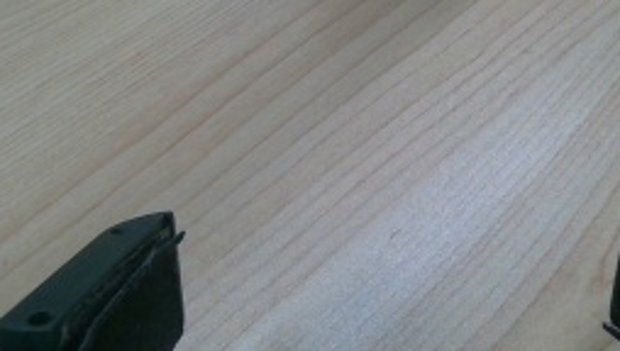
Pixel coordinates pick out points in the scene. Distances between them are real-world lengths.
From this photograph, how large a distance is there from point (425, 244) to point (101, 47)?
13.7 cm

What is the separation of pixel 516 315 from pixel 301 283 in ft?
0.197

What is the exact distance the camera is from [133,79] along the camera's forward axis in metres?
0.191

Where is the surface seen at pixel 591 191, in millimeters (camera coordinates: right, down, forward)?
(83, 5, 152)

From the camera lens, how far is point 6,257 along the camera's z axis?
0.167 m

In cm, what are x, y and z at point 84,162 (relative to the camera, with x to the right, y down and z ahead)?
(-7.4, -0.4, 17.8)

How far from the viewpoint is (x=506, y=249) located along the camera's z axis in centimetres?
14.7

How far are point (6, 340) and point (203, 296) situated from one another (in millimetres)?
89

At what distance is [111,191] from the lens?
17.2 cm

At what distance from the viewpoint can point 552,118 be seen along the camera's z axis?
164 mm

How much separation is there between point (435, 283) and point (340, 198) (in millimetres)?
38

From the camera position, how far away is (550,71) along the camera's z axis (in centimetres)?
17.2

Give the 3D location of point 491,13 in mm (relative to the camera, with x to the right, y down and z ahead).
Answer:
(64, -57, 185)

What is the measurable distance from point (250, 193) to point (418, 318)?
0.063 meters

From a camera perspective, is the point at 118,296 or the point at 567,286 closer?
the point at 118,296

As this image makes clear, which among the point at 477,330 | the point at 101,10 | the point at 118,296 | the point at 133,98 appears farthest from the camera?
the point at 101,10

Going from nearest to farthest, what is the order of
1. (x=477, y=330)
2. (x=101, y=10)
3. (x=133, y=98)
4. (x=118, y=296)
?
(x=118, y=296), (x=477, y=330), (x=133, y=98), (x=101, y=10)

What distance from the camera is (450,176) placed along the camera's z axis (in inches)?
6.29

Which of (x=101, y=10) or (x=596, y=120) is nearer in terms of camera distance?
(x=596, y=120)

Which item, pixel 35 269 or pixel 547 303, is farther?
pixel 35 269

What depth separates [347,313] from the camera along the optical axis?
5.73 inches

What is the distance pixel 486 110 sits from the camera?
16.8 cm

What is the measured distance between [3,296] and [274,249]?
0.082 metres
